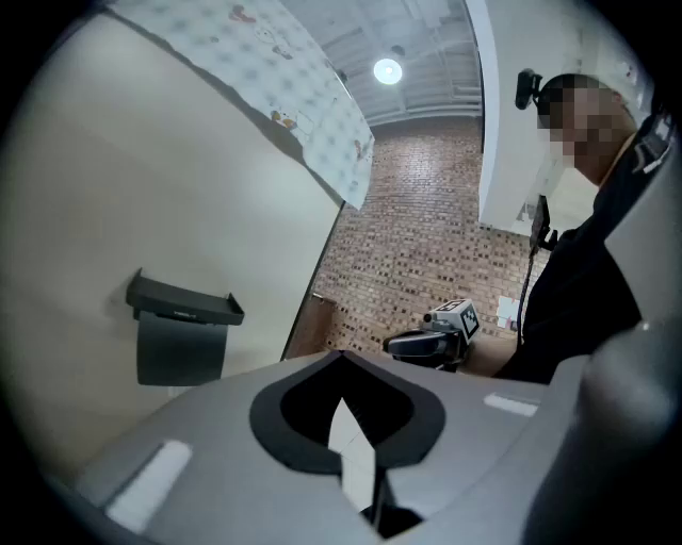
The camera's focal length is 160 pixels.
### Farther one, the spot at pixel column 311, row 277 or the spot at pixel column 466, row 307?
the spot at pixel column 311, row 277

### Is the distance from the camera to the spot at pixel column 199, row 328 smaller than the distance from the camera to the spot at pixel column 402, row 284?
yes

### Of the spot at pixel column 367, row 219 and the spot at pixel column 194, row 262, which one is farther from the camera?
the spot at pixel column 367, row 219

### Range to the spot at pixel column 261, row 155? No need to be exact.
0.28 m

